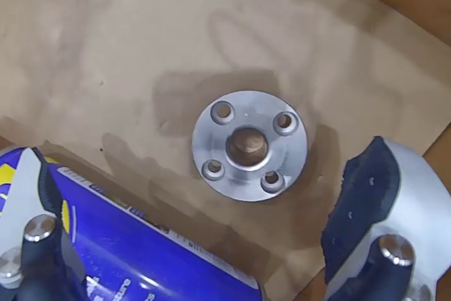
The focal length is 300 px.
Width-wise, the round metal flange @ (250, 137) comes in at 5.6 cm.
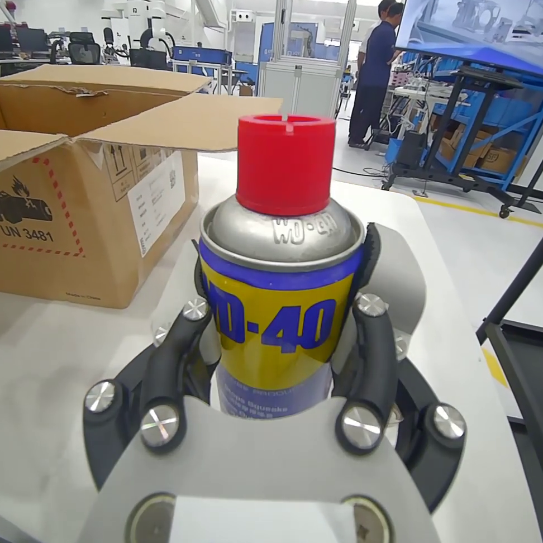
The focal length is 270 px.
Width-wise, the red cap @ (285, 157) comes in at 3.1 cm.
